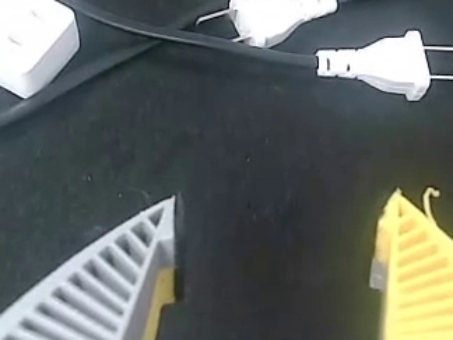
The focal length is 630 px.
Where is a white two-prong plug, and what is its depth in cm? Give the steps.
Location: (392, 65)
Opposite edges: (382, 39), (393, 93)
Apparent size = sqrt((393 - 382)^2 + (93 - 39)^2) = 55 px
Actual size ≈ 1.9 cm
Depth = focal length * actual size / apparent size = 630 * 1.9 / 55 = 21.8 cm
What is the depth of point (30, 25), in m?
0.199
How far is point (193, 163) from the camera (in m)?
0.205
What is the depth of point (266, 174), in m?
0.207
